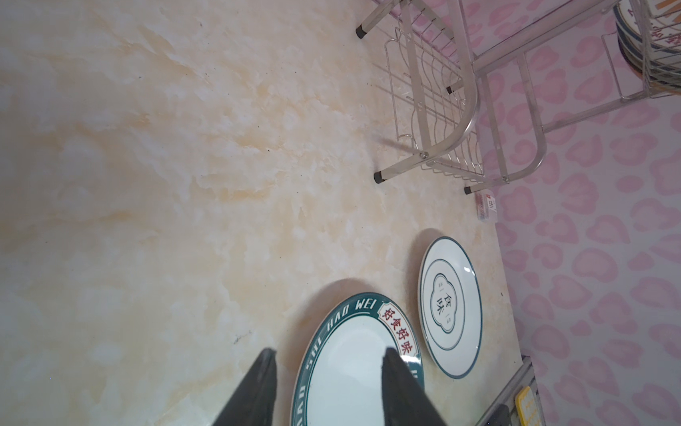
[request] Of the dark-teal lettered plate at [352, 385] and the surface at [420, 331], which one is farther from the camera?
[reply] the surface at [420, 331]
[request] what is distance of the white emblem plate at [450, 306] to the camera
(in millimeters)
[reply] approx. 467 mm
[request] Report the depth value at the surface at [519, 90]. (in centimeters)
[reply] approx. 71.8 cm
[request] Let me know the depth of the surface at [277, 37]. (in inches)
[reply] approx. 12.5 in
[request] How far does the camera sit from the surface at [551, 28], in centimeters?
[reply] approx. 25.8 cm
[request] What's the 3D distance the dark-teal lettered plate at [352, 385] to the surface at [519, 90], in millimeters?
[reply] approx. 777 mm
